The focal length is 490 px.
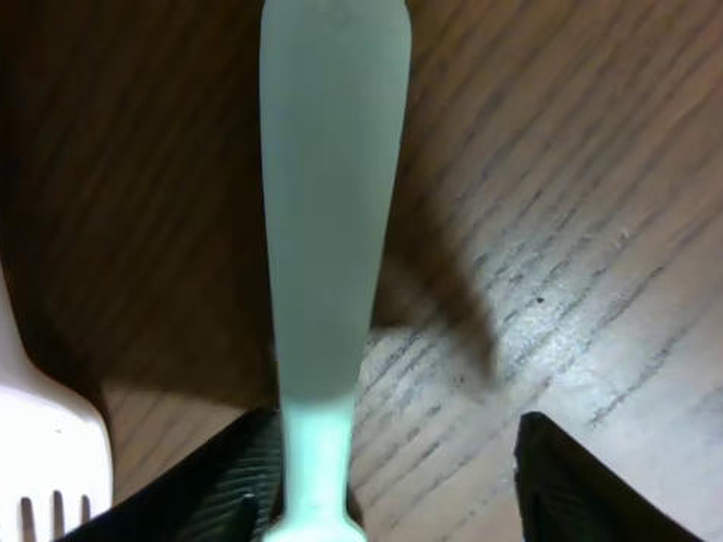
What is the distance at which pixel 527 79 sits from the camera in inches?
3.13

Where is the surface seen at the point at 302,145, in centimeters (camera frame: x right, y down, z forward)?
(-0.9, -1.9, 7.5)

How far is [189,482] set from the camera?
0.071 meters

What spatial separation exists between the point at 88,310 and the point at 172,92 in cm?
4.4

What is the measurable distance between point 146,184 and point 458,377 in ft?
0.230

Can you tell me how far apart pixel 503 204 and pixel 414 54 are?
1.19 inches

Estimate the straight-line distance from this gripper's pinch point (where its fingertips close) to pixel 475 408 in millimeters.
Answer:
22

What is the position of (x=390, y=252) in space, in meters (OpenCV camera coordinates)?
(0.006, -0.003, 0.091)

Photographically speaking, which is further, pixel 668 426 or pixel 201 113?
pixel 668 426

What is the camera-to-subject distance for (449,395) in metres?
0.104

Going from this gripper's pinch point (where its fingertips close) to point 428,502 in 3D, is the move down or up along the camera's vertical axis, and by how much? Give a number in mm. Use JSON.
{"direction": "down", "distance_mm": 21}

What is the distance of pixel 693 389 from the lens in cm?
10.6

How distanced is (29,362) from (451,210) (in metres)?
0.086

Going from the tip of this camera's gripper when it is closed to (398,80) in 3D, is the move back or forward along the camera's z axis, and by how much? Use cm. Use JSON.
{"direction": "back", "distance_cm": 2.0}

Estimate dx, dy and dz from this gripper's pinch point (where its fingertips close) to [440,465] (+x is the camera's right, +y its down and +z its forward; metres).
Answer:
(0.012, 0.011, 0.017)

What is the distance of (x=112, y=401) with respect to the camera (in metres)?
0.102

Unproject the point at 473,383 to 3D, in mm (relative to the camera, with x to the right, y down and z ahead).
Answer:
(24, 24, 103)

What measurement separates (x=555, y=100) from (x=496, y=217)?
22 mm

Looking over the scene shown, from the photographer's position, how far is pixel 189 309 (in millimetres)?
94

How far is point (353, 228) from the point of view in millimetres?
81

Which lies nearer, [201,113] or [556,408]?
[201,113]

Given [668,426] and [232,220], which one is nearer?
[232,220]

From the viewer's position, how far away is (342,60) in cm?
7.1

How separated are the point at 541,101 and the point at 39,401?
110 millimetres

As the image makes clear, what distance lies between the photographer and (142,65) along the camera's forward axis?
0.078m
